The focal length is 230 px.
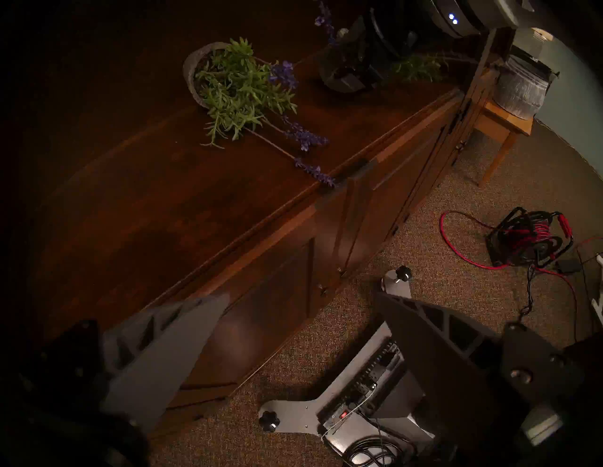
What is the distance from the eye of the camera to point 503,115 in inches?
37.59

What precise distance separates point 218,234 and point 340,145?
0.194 meters

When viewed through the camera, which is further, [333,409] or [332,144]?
[333,409]

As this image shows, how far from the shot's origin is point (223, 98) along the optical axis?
0.877 feet

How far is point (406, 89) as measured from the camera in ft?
1.282

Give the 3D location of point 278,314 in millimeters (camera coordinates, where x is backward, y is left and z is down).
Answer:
(-434, 42, 154)

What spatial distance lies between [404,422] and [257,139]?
784 mm

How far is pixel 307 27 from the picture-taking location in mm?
408

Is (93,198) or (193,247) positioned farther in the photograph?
(93,198)

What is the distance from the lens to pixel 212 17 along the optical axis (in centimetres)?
28.6

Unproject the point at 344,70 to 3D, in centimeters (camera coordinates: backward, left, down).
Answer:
(-23.3, -4.8, -18.2)

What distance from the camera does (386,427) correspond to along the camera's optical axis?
0.588m

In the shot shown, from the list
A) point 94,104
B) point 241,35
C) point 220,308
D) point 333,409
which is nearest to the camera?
point 220,308

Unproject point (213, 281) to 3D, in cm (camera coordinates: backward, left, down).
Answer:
(-20.8, 8.1, 4.3)

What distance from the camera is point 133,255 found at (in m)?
0.213

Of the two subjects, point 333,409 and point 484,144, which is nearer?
point 333,409

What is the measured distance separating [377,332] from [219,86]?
0.842 metres

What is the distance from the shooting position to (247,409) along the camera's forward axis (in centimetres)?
74.6

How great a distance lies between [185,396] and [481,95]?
1.105 meters

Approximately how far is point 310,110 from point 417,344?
35.6cm

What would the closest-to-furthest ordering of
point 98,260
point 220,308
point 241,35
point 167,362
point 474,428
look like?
1. point 474,428
2. point 167,362
3. point 220,308
4. point 98,260
5. point 241,35

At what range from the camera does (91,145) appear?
282 millimetres

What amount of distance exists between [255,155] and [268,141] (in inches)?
1.24
